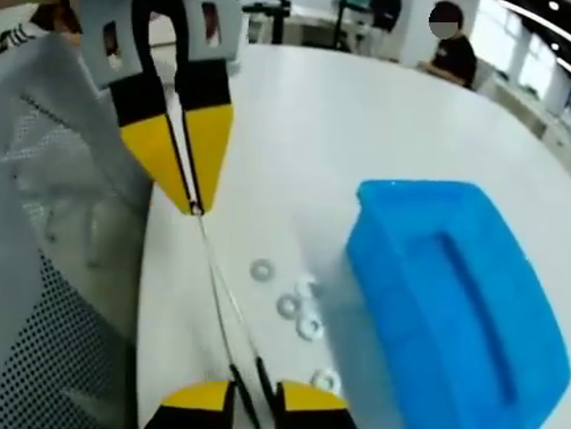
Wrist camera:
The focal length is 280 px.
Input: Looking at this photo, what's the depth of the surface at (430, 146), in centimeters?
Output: Depth: 33.1 cm.
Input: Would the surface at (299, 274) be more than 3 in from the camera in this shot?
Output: Yes
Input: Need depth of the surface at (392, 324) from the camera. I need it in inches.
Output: Close to 5.1 in.
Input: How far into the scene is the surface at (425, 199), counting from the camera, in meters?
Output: 0.172 m from the camera.
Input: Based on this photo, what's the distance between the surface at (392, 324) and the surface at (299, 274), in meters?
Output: About 0.065 m, straight-line.
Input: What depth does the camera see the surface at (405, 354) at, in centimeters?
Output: It's 11.8 cm away.
